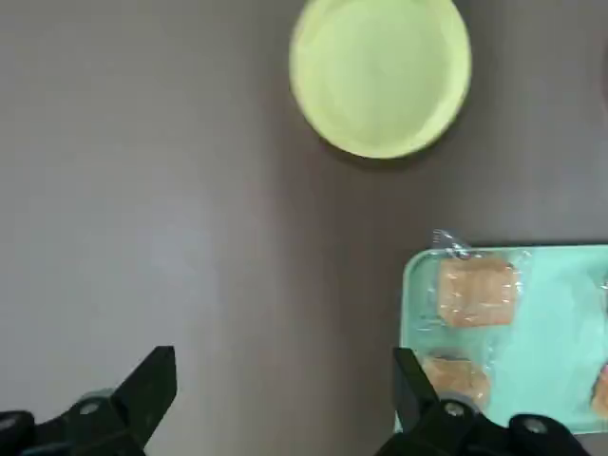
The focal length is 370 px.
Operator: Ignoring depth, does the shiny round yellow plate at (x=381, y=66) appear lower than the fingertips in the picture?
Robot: No.
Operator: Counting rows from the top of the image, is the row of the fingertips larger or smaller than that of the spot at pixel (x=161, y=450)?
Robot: Smaller.
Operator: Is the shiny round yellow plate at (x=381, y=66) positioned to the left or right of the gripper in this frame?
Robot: Right.
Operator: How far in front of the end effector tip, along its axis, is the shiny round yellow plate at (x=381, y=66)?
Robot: 10.1 in.
